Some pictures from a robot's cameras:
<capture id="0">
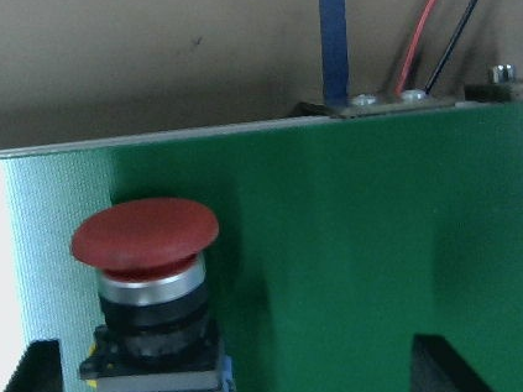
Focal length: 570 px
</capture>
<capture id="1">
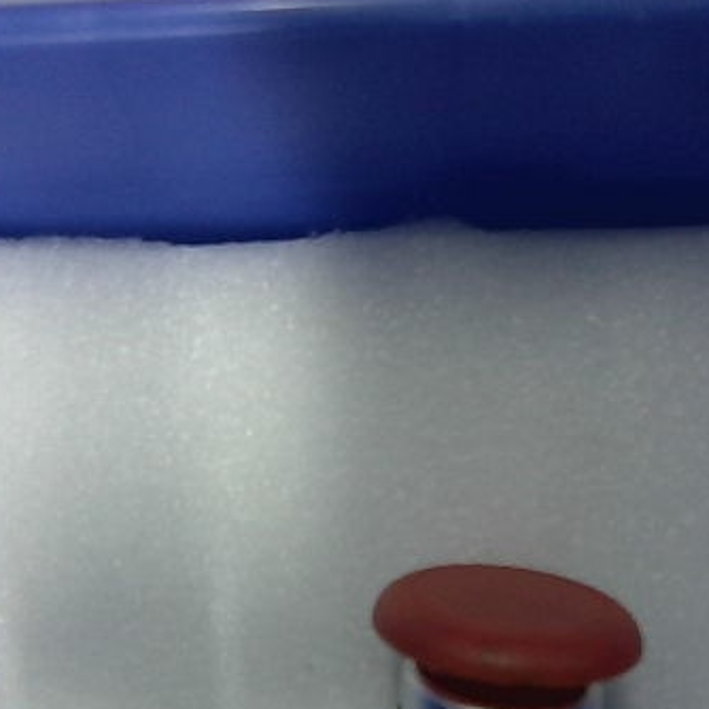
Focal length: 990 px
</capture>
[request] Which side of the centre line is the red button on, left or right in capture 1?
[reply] right
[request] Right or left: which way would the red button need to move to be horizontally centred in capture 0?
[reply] right
